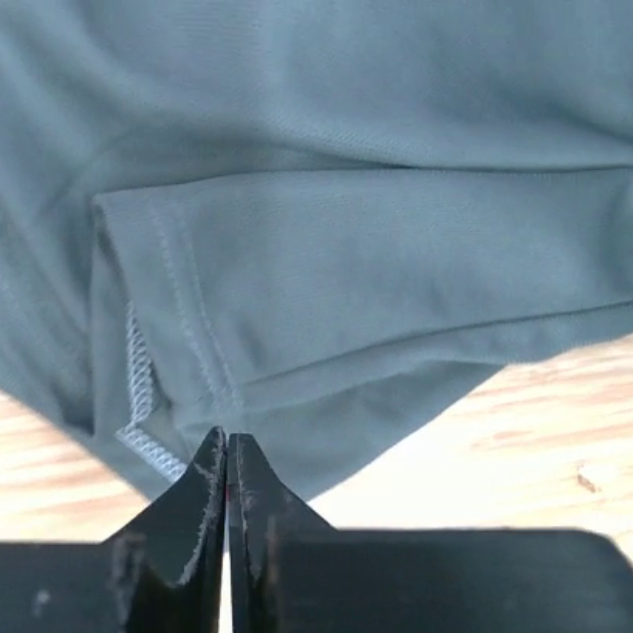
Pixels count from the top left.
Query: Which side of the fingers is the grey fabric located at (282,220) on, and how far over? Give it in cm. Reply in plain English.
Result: Measured left/right from the fingertips, the grey fabric located at (282,220) sits 1.6cm right.
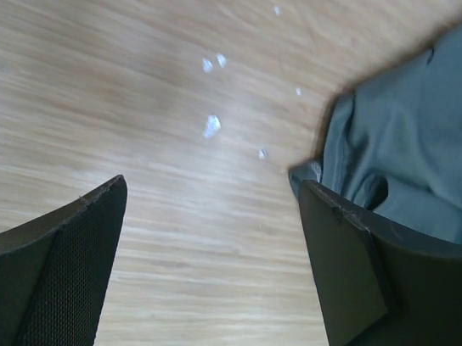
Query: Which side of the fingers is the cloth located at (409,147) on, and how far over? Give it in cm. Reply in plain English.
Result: Measured left/right from the fingertips, the cloth located at (409,147) sits 16.4cm right.
